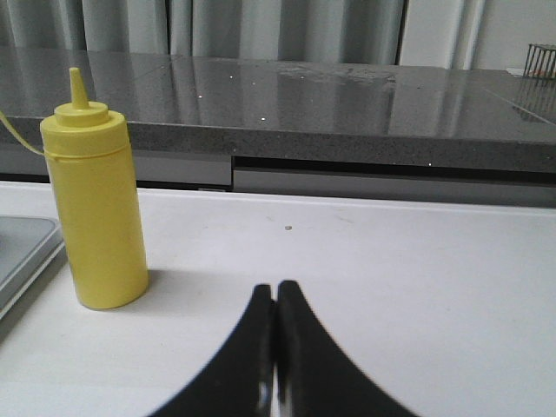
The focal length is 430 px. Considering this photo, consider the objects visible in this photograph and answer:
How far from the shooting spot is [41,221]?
43.9 centimetres

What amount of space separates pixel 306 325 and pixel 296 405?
2.4cm

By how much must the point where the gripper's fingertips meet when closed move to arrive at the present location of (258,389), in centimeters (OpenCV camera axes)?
(-0.6, -0.2, -4.9)

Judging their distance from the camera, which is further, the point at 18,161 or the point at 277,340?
the point at 18,161

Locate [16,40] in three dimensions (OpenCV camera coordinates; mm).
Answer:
(-675, -412, 1128)

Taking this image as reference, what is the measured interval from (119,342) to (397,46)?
1.009 meters

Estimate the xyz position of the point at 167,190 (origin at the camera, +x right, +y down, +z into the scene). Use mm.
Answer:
(-152, -11, 603)

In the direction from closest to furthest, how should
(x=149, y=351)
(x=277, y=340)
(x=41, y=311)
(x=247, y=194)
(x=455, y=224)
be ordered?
(x=277, y=340), (x=149, y=351), (x=41, y=311), (x=455, y=224), (x=247, y=194)

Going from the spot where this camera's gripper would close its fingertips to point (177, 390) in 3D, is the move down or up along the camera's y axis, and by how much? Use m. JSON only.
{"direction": "down", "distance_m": 0.103}

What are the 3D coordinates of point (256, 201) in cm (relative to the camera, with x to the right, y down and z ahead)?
(-2.5, 0.5, 58.0)

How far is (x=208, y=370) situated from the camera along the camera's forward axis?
0.074 meters

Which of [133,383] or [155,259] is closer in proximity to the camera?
[133,383]

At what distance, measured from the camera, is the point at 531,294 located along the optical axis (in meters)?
0.415

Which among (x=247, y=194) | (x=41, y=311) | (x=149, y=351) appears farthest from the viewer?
(x=247, y=194)

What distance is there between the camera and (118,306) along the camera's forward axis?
377 mm

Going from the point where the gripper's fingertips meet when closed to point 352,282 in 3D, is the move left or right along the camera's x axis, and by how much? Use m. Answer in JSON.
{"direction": "right", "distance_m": 0.073}

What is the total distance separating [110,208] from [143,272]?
3.35 inches

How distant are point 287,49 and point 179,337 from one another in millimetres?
935

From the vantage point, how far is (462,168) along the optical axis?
0.595 metres

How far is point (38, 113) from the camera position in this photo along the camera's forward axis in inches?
23.26

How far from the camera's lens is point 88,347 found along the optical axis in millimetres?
336

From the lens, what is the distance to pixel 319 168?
1.992ft

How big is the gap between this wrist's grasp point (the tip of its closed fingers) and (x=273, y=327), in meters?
0.028

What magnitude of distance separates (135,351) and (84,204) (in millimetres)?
120

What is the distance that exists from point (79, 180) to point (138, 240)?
80 mm

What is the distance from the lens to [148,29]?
1.093 m

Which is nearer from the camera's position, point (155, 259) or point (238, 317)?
point (238, 317)
